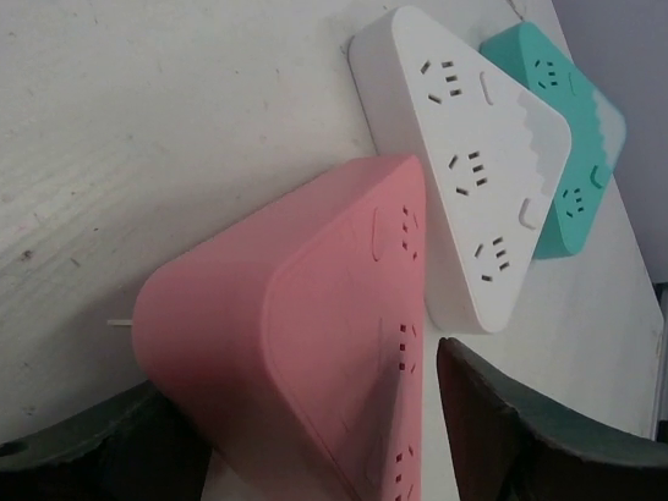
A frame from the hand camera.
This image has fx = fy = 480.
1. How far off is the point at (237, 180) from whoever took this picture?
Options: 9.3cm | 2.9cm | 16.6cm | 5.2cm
16.6cm
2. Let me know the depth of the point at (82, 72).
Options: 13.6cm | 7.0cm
13.6cm
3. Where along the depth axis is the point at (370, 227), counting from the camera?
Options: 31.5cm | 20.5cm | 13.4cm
13.4cm
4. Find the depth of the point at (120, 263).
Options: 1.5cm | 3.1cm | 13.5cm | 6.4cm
13.5cm
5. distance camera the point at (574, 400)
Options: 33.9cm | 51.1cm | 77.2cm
33.9cm
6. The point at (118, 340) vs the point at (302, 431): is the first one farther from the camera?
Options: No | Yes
Yes
